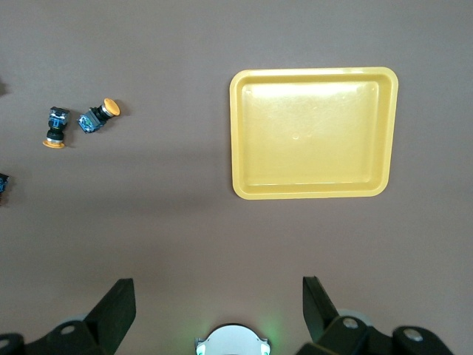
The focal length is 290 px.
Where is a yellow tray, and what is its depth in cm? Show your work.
Location: (313, 133)
Endpoints: (230, 135), (393, 131)
Span in pixels = √((393 - 230)² + (135 - 131)²) = 163 px
Actual span ≈ 33.3 cm
Distance from the camera = focal length × actual span / span in pixels = 290 × 33.3 / 163 = 59.2 cm
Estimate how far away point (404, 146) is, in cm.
61.5
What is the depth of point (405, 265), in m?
0.685
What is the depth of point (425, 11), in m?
0.550
